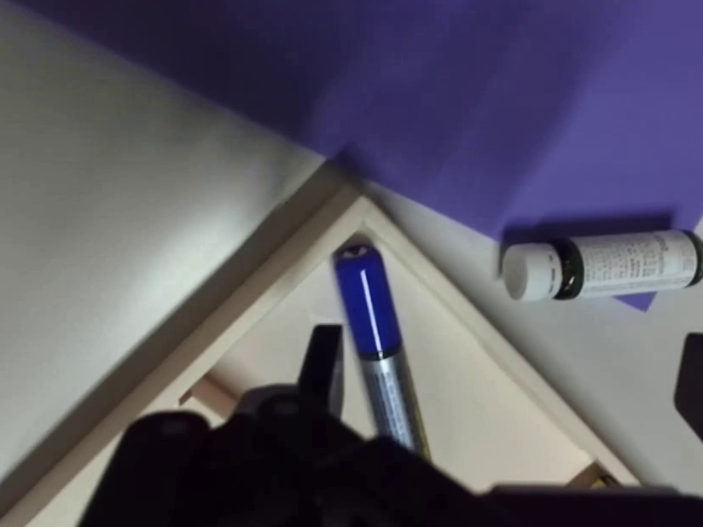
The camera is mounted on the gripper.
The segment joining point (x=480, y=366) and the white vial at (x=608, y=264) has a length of 65 mm.
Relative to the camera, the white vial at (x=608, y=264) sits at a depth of 225 mm.
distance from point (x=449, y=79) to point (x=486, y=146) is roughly 28 mm
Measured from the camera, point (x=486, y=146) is 228 mm away.
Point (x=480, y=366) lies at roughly 252 mm from the camera.
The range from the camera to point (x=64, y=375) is 220 mm.
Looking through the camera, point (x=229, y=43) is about 199 mm away.
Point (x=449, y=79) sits 217 mm from the camera.
